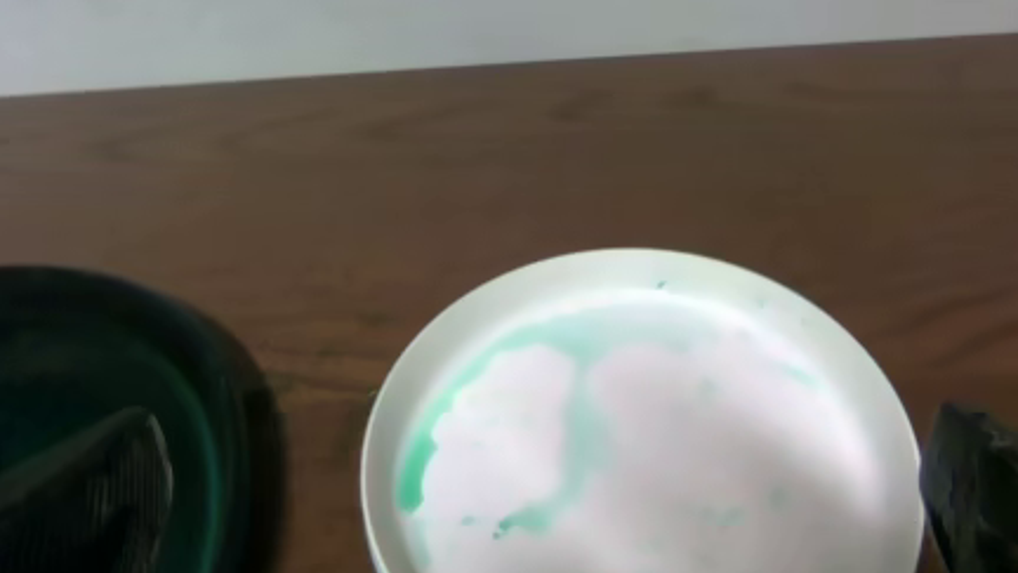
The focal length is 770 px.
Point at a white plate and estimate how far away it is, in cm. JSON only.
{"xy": [644, 456], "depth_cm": 28.0}
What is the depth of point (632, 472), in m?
0.275
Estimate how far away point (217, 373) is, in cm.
33.2
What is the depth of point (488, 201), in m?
0.460
